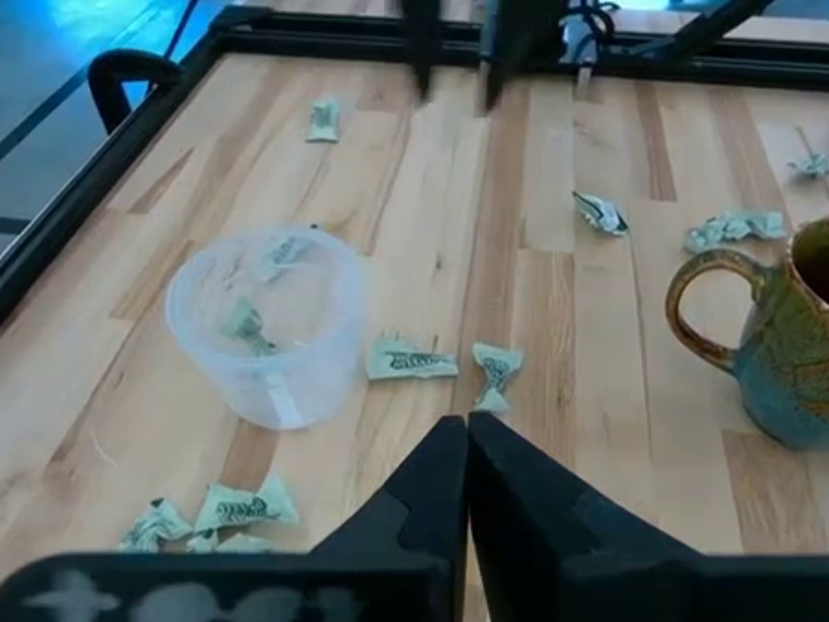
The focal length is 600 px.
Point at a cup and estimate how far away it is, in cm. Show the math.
Location: (285, 275)
Edge pixels: (264, 232), (264, 426)
Apparent size = 426 - 232 = 194 px
Actual size: about 11.2 cm
Distance = focal length * actual size / apparent size = 600 * 11.2 / 194 = 34.6 cm
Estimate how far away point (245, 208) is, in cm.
49.9
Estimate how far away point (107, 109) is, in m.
0.628
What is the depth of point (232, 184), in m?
0.521
